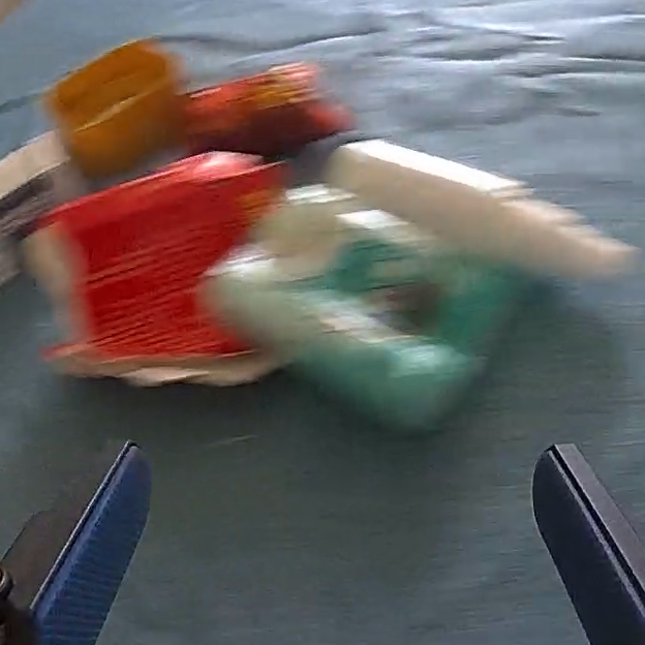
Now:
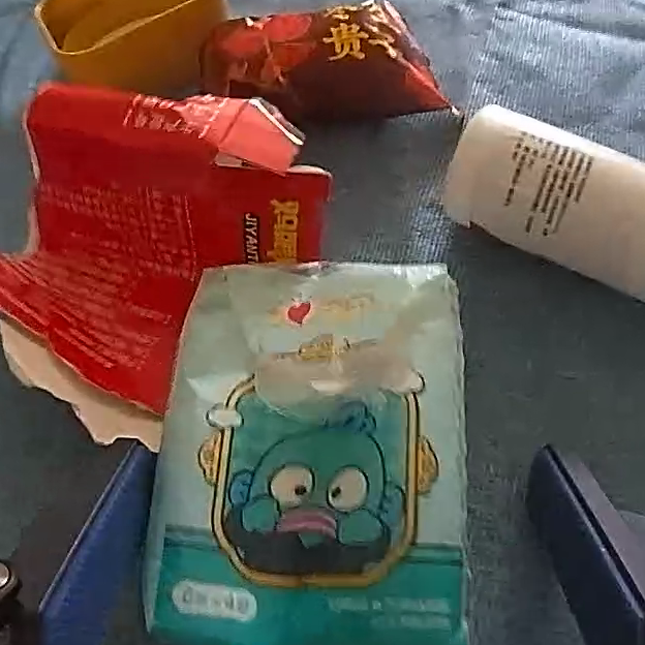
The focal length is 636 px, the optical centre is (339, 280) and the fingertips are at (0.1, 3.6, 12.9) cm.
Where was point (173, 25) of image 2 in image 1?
[146, 103]
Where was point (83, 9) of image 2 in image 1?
[79, 96]
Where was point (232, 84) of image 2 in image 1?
[198, 137]
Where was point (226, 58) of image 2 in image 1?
[191, 117]
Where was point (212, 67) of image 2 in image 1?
[180, 127]
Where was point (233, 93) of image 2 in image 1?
[199, 140]
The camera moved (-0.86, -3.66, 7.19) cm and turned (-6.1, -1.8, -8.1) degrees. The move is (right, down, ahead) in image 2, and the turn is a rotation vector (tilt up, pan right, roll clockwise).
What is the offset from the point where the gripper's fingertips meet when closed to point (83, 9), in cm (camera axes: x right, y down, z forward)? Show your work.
Same point in image 1: (79, 96)
Lens distortion: too large to triangulate
Depth by eye ≈ 21.8 cm
Right of the camera ≈ -10.0 cm
Down from the camera ≈ -10.6 cm
From the fingertips = (right, down, depth) − fingertips = (-10.0, -10.6, 21.8) − (0.1, 3.6, 12.9) = (-10.1, -14.2, 8.9) cm
Would closing now pinch that exact spot? no
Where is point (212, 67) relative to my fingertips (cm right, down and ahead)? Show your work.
Same point in image 1: (180, 127)
Lens distortion: large, but it has little effect on this depth
Without the rotation = (180, 127) rotated by (6.1, 1.8, 8.1) degrees = (225, 34)
Disparity in y = 34 − 67 = -33 px
Pixels from centre = 34 − 280 = -246 px
Depth = (focal length × move down − pixels from centre × move ahead) ÷ disparity = (636 × (-3.66) − (-246) × 7.19) ÷ (-33) = (-2327.76 − (-1768.74)) ÷ (-33) = -559.02 ÷ (-33) = 16.9 cm
Right of the camera ≈ -3.6 cm
Down from the camera ≈ -6.0 cm
From the fingertips = (right, down, depth) − fingertips = (-3.6, -6.0, 16.9) − (0.1, 3.6, 12.9) = (-3.7, -9.6, 4.0) cm
Would closing now pinch that exact spot? no
